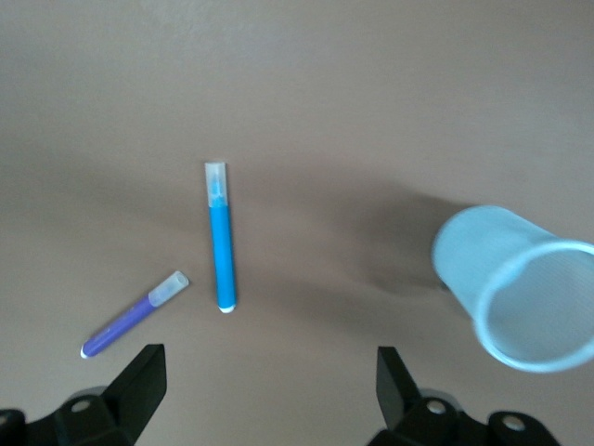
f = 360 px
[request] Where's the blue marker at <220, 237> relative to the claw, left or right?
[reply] left
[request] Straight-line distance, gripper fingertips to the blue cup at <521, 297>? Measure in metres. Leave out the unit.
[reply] 0.223
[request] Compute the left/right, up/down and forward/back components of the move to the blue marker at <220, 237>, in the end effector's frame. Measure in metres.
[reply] left: 0.053, up: 0.033, forward: 0.139
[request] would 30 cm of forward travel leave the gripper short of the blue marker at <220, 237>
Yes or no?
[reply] no
